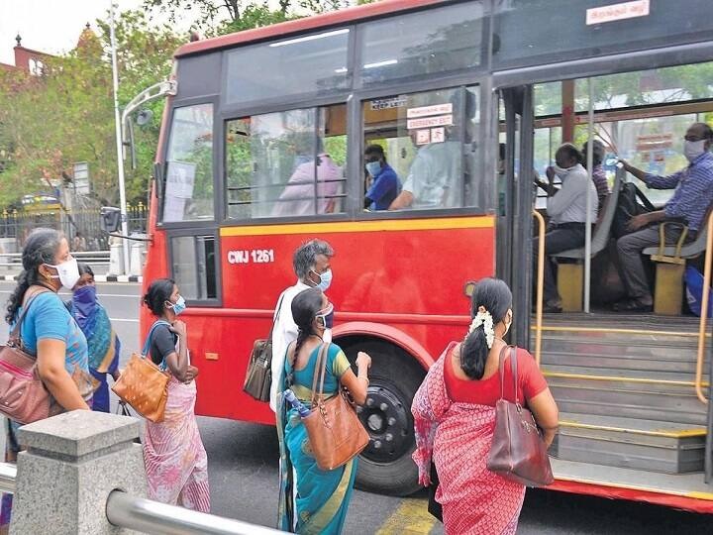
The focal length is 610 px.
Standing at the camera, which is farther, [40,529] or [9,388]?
[9,388]

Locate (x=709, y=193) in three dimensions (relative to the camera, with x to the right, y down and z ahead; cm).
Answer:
(261, -55, 450)

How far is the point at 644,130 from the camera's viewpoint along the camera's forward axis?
18.0 ft

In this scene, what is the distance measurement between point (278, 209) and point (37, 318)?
193cm

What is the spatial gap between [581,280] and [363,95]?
2378 mm

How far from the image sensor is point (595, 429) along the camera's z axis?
11.6ft

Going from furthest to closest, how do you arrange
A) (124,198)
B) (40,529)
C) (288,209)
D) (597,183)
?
(124,198), (597,183), (288,209), (40,529)

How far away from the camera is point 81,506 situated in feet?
6.84

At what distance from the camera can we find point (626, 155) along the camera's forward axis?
18.2 ft

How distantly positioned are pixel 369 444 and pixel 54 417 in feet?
7.34

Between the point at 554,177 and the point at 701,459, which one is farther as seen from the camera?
the point at 554,177

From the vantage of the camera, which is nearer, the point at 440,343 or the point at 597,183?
the point at 440,343

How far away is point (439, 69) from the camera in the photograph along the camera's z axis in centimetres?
378

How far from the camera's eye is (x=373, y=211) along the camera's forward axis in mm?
4020

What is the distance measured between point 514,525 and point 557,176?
3721 mm

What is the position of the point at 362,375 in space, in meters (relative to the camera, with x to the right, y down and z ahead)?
(0.03, 0.52, 2.91)

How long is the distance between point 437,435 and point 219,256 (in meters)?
2.53

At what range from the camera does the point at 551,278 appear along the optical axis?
5027 mm

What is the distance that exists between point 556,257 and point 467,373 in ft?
9.57

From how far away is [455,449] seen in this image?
2.49 meters

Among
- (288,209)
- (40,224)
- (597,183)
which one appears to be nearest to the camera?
(288,209)

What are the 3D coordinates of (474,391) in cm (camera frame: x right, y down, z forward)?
(47, 49, 241)

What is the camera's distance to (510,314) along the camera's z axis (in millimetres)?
2508
